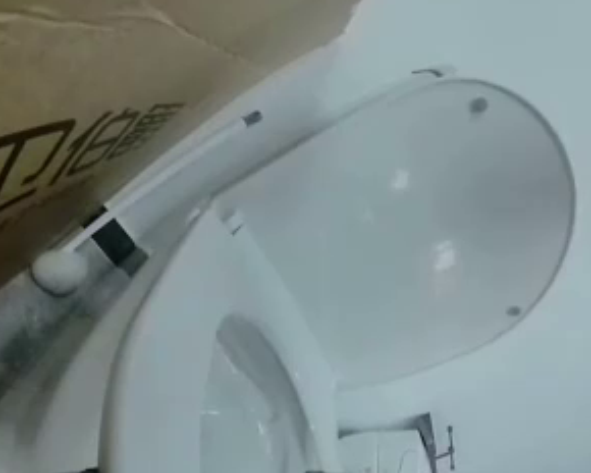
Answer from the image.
- Tell me the distance between the camera and the surface at x=78, y=245.
A: 295 mm B: 584 mm
- B
- Is the surface at x=408, y=249 or the surface at x=174, y=47 the nearer one?
A: the surface at x=174, y=47 B: the surface at x=408, y=249
- A
- Checking: how far is the surface at x=174, y=47 from the surface at x=304, y=245?
A: 51 mm B: 246 mm C: 112 mm D: 541 mm
- B
- Please report the distance between the lens and the surface at x=339, y=406.
A: 1584 mm B: 451 mm C: 241 mm D: 846 mm
- D
- Which sits closer to the camera, the surface at x=345, y=215 or the surface at x=145, y=98, in this frame?
A: the surface at x=145, y=98 B: the surface at x=345, y=215
- A
